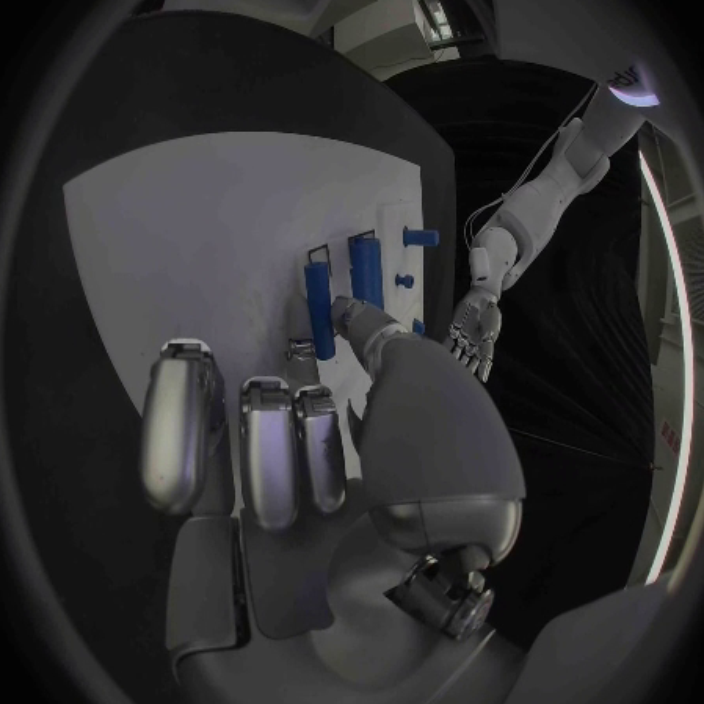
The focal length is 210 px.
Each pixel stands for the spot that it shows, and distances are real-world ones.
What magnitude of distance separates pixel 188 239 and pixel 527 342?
1022 millimetres

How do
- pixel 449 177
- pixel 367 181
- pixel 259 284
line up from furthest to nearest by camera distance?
pixel 449 177
pixel 367 181
pixel 259 284

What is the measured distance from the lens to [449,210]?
1.595 feet

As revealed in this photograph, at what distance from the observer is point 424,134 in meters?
0.295

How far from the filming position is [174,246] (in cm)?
7.3

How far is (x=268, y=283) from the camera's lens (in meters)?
0.120

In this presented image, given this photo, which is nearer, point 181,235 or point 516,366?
point 181,235

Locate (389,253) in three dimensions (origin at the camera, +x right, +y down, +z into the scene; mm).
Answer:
(42, -89, 225)

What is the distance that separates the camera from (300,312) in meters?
0.144

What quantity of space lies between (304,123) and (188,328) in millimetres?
134

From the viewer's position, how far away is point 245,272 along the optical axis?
0.347 ft

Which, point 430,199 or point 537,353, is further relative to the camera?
point 537,353

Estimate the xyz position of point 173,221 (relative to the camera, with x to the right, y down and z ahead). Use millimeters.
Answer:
(-82, -49, 69)

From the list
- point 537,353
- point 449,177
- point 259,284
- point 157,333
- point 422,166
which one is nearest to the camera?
point 157,333

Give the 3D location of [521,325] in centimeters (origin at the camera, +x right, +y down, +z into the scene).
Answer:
(71.0, -9.3, 71.7)

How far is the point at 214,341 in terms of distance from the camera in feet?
0.317

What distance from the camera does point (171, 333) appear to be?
78mm

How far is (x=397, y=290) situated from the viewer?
257 millimetres

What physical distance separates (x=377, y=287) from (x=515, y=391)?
0.874m

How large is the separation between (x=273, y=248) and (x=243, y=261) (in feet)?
0.069

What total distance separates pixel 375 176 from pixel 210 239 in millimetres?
172

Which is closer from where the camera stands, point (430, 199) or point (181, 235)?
point (181, 235)

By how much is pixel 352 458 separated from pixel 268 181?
214 millimetres
